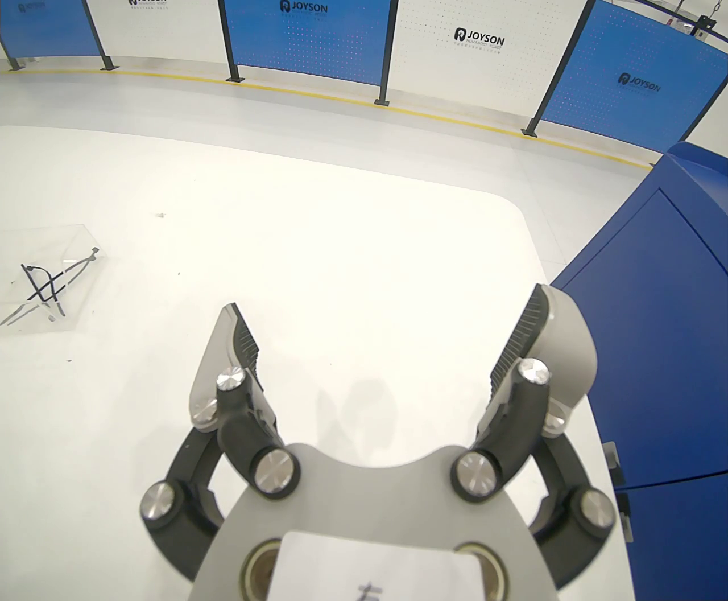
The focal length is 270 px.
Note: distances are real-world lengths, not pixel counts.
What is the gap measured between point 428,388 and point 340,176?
32.8 cm

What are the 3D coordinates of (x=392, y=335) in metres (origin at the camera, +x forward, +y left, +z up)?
(0.255, -0.020, -0.046)

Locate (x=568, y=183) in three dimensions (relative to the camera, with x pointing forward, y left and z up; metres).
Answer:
(2.071, -1.521, 0.798)

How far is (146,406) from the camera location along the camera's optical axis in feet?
0.614

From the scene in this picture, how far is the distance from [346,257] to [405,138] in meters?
2.249

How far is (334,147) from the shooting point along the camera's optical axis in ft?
6.408

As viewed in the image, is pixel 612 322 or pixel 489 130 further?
pixel 489 130

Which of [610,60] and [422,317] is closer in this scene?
[422,317]

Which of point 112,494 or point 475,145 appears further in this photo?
point 475,145

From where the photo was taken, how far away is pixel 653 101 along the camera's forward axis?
2174mm

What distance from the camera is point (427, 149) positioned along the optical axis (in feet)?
6.972

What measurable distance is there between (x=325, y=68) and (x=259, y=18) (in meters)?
0.693

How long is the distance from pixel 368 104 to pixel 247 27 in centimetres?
128.4

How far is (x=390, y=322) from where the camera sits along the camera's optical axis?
0.265 meters

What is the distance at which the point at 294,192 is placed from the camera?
1.232 ft

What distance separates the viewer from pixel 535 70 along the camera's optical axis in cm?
224.7

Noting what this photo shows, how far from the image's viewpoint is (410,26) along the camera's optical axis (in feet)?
7.030
